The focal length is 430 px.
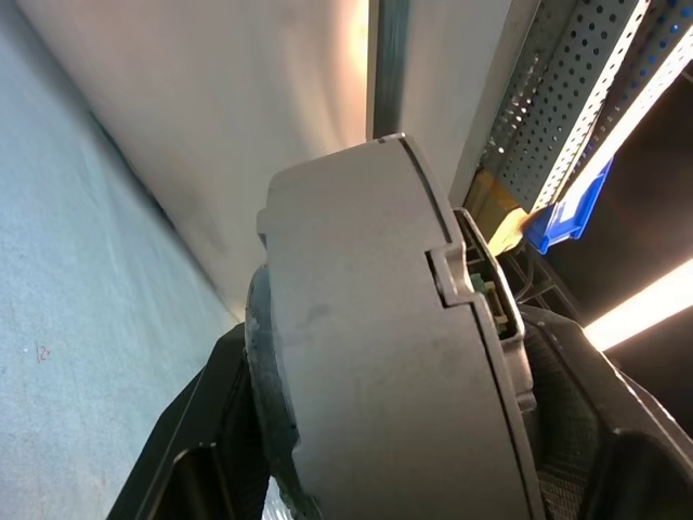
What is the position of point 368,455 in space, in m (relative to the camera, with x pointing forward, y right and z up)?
(0.063, 0.003, -0.028)

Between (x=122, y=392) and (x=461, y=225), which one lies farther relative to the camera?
(x=122, y=392)

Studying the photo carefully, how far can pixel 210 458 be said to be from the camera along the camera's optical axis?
62 mm

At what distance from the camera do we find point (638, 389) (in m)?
0.070

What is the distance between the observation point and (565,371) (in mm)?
67

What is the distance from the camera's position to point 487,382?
6.1cm

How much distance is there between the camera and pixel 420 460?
6.2 centimetres

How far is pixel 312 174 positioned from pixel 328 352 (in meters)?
0.035

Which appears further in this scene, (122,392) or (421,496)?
(122,392)

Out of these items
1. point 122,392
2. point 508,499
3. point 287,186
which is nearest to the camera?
point 508,499

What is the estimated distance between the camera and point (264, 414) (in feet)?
0.242

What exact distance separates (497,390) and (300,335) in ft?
0.099

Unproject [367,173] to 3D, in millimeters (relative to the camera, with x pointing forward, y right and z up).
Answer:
(78, 4, 17)

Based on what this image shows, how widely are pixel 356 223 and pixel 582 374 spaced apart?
44 mm

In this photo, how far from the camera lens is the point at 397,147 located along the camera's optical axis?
80 mm

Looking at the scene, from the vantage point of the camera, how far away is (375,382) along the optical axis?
65 mm

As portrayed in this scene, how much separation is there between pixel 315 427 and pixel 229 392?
1.6 cm

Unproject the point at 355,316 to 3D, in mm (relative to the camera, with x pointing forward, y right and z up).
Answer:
(68, 1, -8)

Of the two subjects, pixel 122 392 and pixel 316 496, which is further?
pixel 122 392

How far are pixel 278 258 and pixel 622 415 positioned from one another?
0.058 meters

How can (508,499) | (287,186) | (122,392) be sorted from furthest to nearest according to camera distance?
(122,392)
(287,186)
(508,499)

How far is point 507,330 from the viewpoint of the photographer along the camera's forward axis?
2.74 inches
